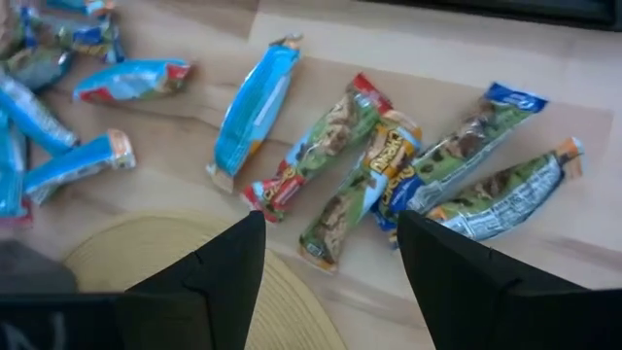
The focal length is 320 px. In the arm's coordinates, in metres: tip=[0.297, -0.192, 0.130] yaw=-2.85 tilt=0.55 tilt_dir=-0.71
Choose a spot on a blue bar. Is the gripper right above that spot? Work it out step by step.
Blue bar: at (252, 102)
Where the gripper would land: (378, 215)
Error right in the image ≈ -0.093 m
Error up in the image ≈ 0.086 m
Image right, in the arm's axes = (cos(yaw), sin(yaw)) = (cos(-2.85), sin(-2.85)) = (-0.958, -0.287)
Image up, in the arm's axes = (-sin(yaw), cos(yaw)) = (0.287, -0.958)
Move = error right × image right + error up × image up = -0.093 × (-0.958, -0.287) + 0.086 × (0.287, -0.958) = (0.114, -0.056) m
New position = tip + move = (0.297, -0.192) + (0.114, -0.056) = (0.411, -0.248) m
Distance to move = √(0.114² + (-0.056)²) = 0.127 m
Lined up (within 0.02 m)? 0.127 ≥ 0.02, so no
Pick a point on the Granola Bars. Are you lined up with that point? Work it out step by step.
Granola Bars: at (364, 180)
Where the gripper would land: (378, 215)
Error right in the image ≈ -0.008 m
Error up in the image ≈ 0.024 m
Image right, in the arm's axes = (cos(yaw), sin(yaw)) = (cos(-2.85), sin(-2.85)) = (-0.958, -0.287)
Image up, in the arm's axes = (-sin(yaw), cos(yaw)) = (0.287, -0.958)
Move = error right × image right + error up × image up = -0.008 × (-0.958, -0.287) + 0.024 × (0.287, -0.958) = (0.015, -0.021) m
New position = tip + move = (0.297, -0.192) + (0.015, -0.021) = (0.312, -0.213) m
Distance to move = √(0.015² + (-0.021)²) = 0.026 m
Lined up (within 0.02 m)? 0.026 ≥ 0.02, so no
